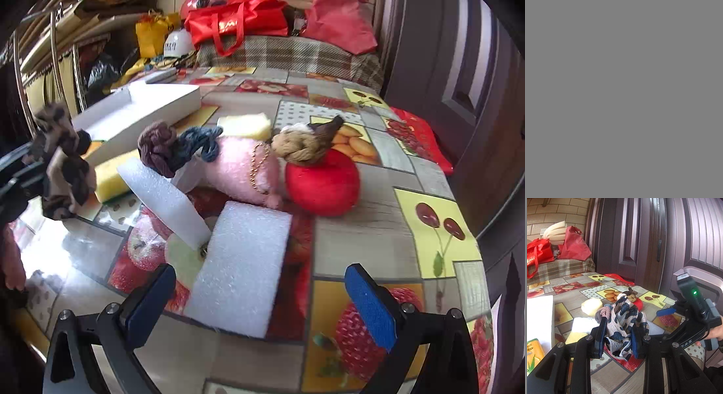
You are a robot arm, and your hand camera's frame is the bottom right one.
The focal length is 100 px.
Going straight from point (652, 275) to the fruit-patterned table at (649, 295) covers 20.7 centimetres.
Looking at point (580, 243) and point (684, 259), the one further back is point (580, 243).
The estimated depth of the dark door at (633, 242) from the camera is 76.0 centimetres.
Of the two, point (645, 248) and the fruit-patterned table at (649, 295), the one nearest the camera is the fruit-patterned table at (649, 295).
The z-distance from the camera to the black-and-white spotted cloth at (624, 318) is 9.3 centimetres.
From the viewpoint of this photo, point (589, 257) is 75.5 centimetres away.
